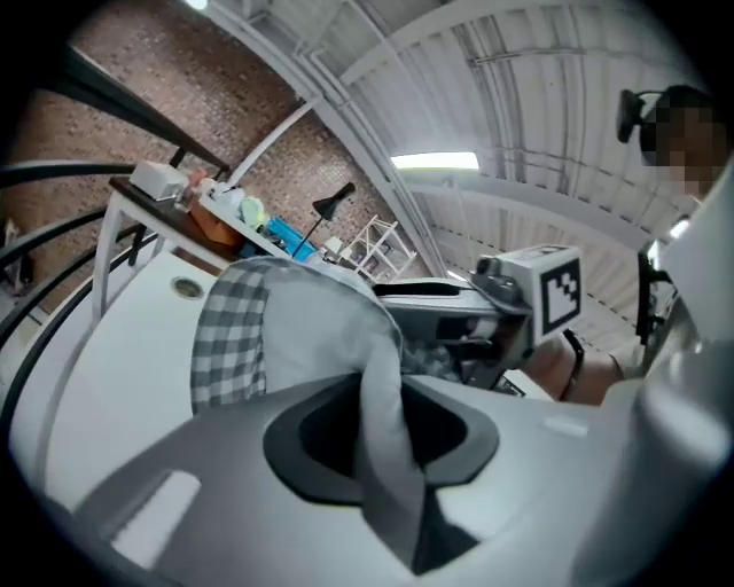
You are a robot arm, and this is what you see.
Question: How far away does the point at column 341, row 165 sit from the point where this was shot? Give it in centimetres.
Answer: The camera is 246 cm from the point at column 341, row 165.

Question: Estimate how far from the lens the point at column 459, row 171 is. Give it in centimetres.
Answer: Close to 208 cm.

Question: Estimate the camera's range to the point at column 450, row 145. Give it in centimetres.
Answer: The depth is 175 cm.

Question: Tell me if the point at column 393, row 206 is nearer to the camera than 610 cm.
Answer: yes

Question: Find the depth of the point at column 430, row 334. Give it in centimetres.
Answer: Roughly 12 cm.

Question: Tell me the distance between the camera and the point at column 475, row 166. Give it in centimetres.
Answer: The point at column 475, row 166 sits about 126 cm away.

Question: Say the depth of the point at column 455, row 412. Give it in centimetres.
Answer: 6 cm from the camera.

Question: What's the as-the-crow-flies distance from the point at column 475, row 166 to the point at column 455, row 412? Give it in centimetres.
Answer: That's roughly 192 cm.

